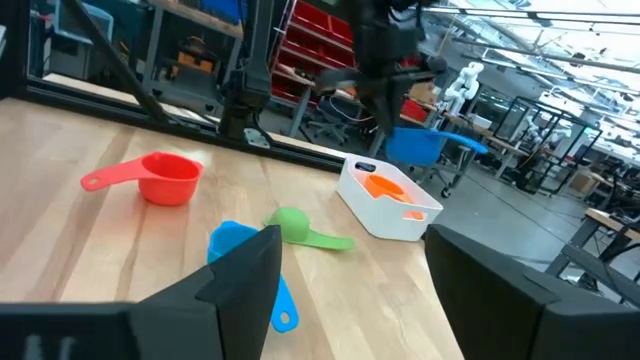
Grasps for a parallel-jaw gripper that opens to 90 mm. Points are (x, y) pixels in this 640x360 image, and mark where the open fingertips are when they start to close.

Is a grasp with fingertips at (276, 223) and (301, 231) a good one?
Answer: No

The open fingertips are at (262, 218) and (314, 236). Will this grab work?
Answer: Yes

